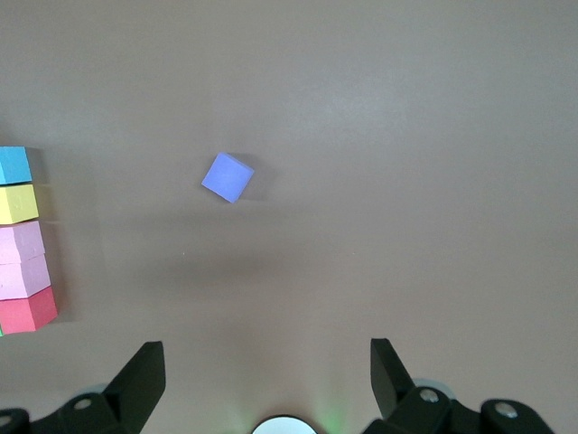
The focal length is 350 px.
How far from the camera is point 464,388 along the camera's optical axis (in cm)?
69.3

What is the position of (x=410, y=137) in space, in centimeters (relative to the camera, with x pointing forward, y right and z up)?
(60.1, 20.6, 13.9)

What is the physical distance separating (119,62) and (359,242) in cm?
51.7

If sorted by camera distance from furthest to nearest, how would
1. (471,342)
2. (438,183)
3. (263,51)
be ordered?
(471,342), (438,183), (263,51)

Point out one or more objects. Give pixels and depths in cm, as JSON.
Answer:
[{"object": "loose purple block", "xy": [227, 176], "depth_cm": 55.8}]

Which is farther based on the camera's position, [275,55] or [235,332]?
[235,332]

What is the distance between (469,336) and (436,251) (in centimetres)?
18.7

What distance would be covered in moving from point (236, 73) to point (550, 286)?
68.9cm

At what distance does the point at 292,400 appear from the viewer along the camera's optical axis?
704mm

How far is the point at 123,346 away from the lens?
686 millimetres

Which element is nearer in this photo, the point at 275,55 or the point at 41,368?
the point at 275,55

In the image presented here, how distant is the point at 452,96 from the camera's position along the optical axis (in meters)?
0.586

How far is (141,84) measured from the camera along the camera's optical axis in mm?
588

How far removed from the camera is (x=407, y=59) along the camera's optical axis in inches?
22.68

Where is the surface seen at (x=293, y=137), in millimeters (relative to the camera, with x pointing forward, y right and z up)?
(603, 3, 139)

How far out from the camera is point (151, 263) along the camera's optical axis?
0.651 metres

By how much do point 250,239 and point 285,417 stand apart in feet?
1.234

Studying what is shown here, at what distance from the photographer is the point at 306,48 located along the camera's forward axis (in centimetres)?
57.5
